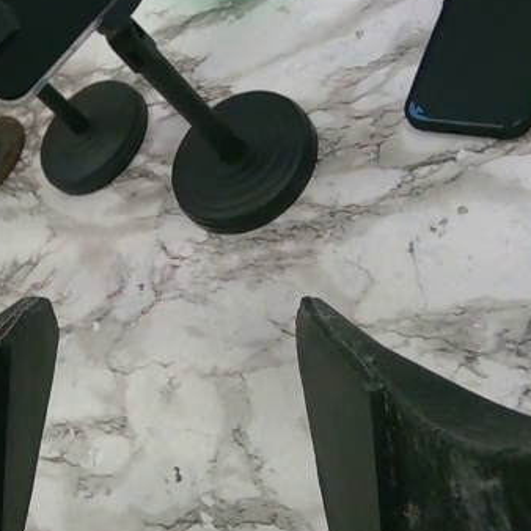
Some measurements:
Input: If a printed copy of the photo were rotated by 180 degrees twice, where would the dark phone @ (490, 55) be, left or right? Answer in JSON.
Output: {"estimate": "right"}
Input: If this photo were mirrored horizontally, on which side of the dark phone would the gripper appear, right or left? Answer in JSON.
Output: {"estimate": "right"}
